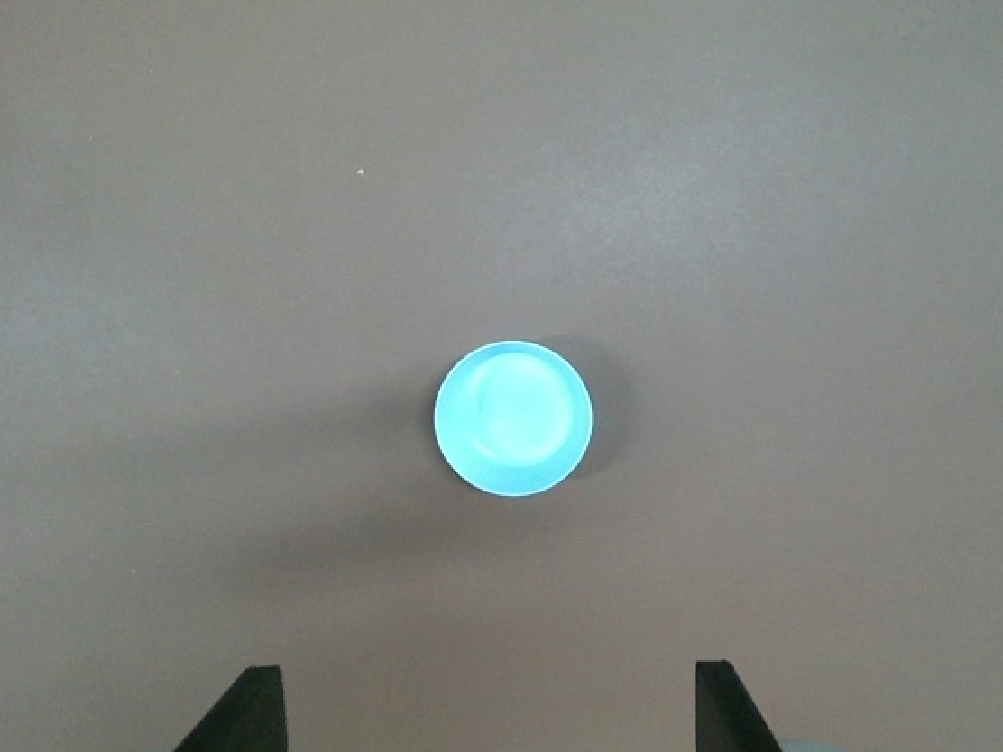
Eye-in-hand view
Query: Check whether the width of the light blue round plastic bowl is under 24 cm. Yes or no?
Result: yes
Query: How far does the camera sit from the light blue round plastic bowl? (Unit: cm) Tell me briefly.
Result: Approximately 57.5 cm.
